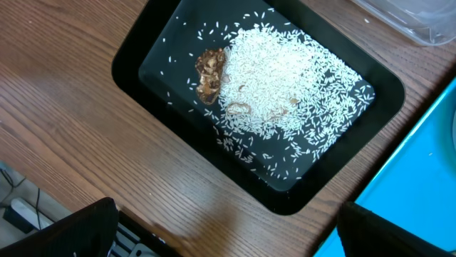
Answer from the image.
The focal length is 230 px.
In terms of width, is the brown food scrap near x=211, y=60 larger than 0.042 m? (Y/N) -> N.
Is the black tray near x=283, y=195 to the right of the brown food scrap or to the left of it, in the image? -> right
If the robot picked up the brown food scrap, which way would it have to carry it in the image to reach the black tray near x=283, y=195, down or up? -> down
